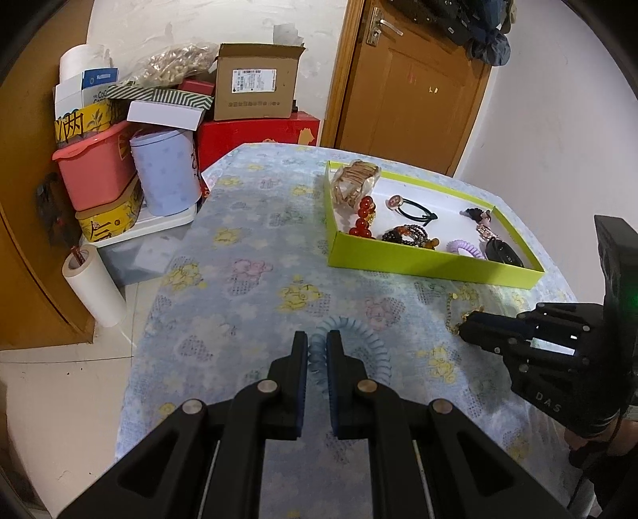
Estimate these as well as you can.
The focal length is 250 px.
### I want to know how far the wooden door near (414, 92) is from the point at (140, 227).
120.0 cm

### For this image, determine the depth of the table near (255, 255).
19.5 cm

### How far is it from the table near (255, 255) over to the point at (349, 394)?
14.4 cm

### How far off is the wooden door near (414, 92) from whoever took this picture?
81.4 cm

